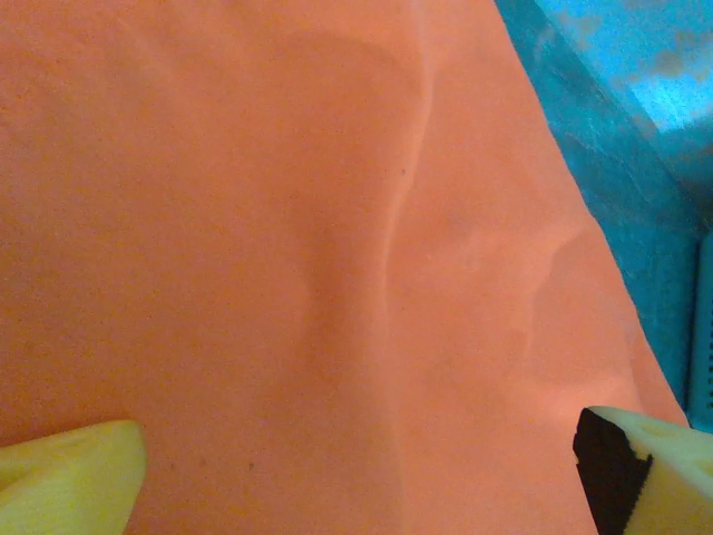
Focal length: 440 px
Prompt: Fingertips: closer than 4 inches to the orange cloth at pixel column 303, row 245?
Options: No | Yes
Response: Yes

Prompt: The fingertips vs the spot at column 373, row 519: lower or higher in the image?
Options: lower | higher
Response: higher

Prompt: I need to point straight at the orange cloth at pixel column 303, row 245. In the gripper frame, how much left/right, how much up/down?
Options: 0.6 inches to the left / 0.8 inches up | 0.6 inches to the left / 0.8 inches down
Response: 0.6 inches to the left / 0.8 inches up

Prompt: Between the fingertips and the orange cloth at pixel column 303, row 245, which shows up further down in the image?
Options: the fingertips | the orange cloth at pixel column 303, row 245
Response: the fingertips

